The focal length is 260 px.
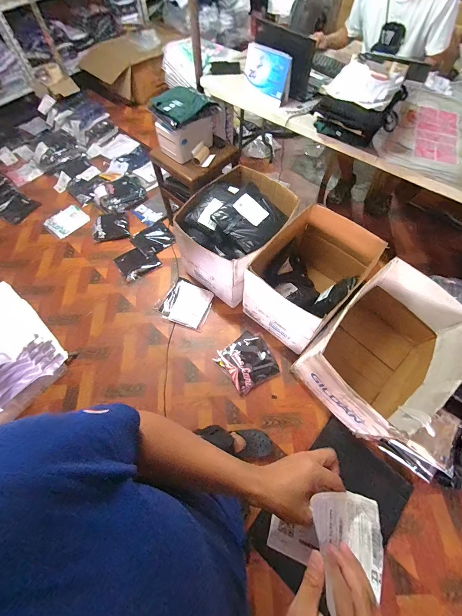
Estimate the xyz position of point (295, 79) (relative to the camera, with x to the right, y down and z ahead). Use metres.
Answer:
(0.287, -1.025, 1.161)

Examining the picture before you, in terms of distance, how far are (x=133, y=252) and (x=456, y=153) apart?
1710 mm

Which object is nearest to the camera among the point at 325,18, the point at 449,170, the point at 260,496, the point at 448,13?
the point at 260,496

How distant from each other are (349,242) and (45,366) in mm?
1438

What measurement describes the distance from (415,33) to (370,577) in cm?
206.2

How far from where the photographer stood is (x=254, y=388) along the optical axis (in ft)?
4.37

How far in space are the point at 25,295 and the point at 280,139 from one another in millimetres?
2101

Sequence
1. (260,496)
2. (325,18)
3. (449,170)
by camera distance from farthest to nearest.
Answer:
(325,18) → (449,170) → (260,496)

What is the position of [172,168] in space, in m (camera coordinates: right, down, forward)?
(-0.302, -0.719, 1.337)

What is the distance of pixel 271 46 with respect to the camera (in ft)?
3.71

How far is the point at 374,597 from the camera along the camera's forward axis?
304 mm

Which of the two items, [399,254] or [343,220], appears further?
[399,254]

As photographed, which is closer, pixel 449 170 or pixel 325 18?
pixel 449 170

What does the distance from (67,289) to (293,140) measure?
1930 mm

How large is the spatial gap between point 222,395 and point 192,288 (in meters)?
0.65

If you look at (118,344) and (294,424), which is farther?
(118,344)

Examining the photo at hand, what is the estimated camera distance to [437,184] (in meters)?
1.01

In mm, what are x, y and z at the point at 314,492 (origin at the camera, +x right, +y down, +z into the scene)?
(113, 248, 349)

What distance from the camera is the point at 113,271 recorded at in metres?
1.67

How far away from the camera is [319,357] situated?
100.9 centimetres

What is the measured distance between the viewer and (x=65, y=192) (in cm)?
206.7

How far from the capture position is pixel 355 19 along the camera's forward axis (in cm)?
137.5

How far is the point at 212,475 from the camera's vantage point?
36.3cm
